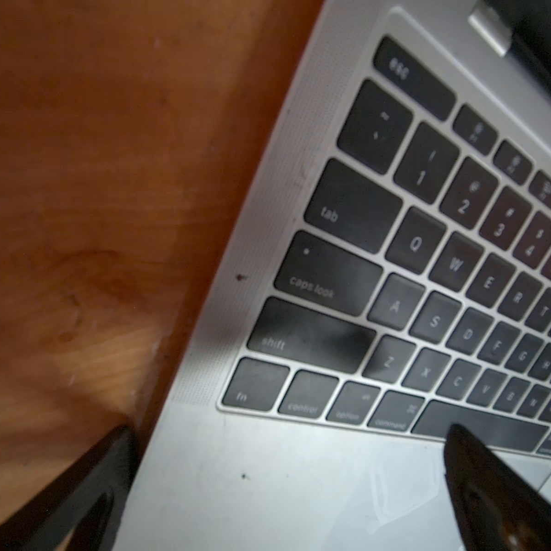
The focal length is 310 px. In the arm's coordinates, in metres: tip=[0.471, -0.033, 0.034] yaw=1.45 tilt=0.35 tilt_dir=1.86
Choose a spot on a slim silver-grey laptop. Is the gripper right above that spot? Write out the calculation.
Slim silver-grey laptop: at (453, 274)
Spot straight below the gripper: (279, 423)
Offset right in the image ≈ 0.060 m
Offset up in the image ≈ 0.043 m
Image right, in the arm's axes = (cos(yaw), sin(yaw)) = (cos(1.45), sin(1.45)) = (0.121, 0.993)
Image up, in the arm's axes = (-sin(yaw), cos(yaw)) = (-0.993, 0.121)
Move = offset right × image right + offset up × image up = 0.060 × (0.121, 0.993) + 0.043 × (-0.993, 0.121) = (-0.035, 0.065) m
Goal = tip + move = (0.471, -0.033) + (-0.035, 0.065) = (0.436, 0.032) m
Length of the move = √((-0.035)² + 0.065²) = 0.074 m
Lined up (within 0.02 m)? 0.074 ≥ 0.02, so no
